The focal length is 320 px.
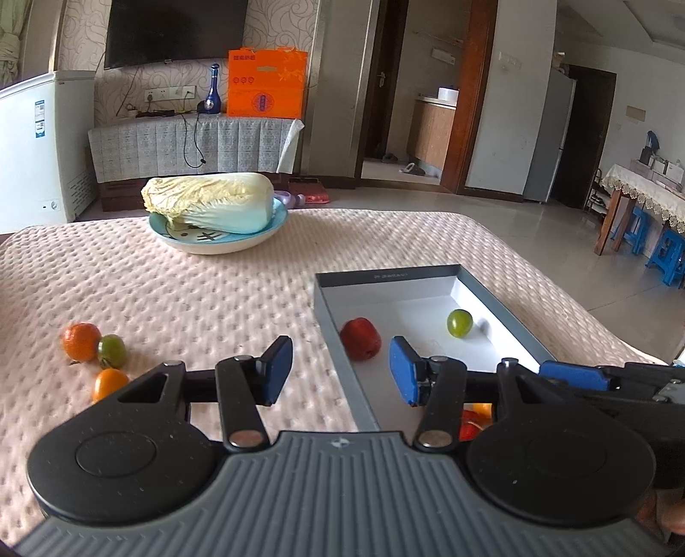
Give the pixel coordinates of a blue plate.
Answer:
(218, 241)

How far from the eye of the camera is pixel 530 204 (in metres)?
2.914

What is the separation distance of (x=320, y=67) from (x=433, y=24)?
6.849ft

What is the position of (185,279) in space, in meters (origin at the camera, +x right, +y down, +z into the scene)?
(-0.176, 0.013, 0.331)

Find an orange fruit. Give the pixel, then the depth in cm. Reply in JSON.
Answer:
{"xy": [81, 340], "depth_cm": 19.4}

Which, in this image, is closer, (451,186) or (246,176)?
(246,176)

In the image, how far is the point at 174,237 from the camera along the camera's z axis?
1.310ft

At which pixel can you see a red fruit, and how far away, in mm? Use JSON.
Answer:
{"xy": [361, 338], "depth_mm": 251}

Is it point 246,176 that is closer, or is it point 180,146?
point 246,176

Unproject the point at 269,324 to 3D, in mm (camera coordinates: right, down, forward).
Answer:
(-68, 52, 292)

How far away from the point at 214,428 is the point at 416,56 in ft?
12.357

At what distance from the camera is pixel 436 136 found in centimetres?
292.8

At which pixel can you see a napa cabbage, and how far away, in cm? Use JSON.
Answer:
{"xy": [209, 201], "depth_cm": 38.5}

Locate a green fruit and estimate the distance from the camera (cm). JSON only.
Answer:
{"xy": [460, 323], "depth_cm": 28.9}

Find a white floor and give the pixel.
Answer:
(492,229)

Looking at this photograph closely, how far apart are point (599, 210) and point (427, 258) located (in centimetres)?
397.7

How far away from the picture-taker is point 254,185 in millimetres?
399

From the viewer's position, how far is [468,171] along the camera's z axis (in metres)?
2.495

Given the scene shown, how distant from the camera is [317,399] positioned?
22.7cm

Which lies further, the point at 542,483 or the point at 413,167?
the point at 413,167

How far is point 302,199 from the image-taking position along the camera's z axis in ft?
5.809

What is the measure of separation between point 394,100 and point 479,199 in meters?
1.466

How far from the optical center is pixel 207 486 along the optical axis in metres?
0.045
